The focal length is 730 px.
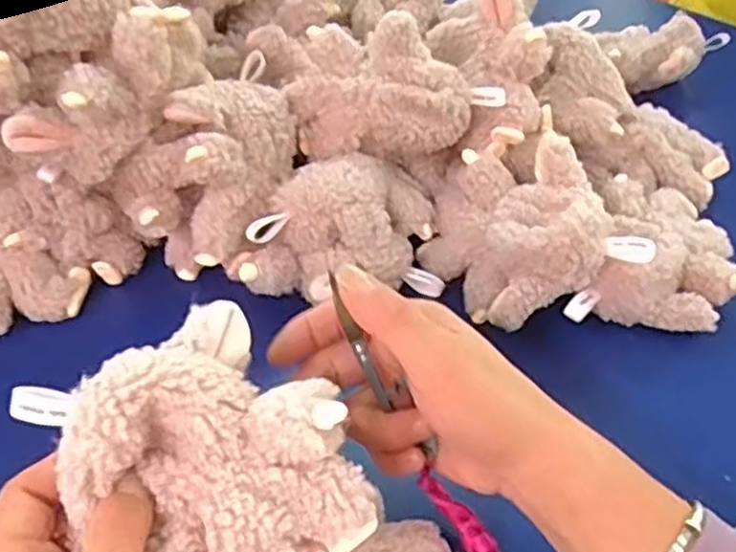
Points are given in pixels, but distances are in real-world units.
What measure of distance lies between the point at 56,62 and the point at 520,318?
1.059 feet

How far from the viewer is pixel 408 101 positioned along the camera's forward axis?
486 millimetres

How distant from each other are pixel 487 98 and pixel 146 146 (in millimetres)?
232

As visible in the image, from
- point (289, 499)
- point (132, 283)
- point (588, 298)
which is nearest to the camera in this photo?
point (289, 499)

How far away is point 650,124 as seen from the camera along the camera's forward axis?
0.56 metres

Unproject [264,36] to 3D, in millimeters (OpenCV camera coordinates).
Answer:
(-74, -172, 526)

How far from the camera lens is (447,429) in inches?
12.70

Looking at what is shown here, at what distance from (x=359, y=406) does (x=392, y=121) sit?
0.21 meters

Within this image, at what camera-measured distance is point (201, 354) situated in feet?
1.00

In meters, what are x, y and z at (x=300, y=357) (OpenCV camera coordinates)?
(-0.033, 0.040, 0.358)

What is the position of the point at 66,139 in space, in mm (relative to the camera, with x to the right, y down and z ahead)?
(-183, -83, 442)

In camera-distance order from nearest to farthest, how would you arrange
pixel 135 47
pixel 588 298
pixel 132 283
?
pixel 135 47 < pixel 588 298 < pixel 132 283

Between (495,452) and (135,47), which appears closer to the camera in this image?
(495,452)

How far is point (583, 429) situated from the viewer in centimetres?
32.5

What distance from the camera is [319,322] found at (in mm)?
359

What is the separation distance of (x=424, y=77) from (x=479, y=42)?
65 mm

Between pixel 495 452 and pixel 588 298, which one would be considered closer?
pixel 495 452

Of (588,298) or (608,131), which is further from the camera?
(608,131)

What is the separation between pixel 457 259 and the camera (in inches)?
19.78

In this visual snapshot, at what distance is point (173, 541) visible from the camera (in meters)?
0.29

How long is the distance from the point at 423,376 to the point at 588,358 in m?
0.20

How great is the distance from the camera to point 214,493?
28.5cm

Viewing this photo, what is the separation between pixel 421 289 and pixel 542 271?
0.288 feet
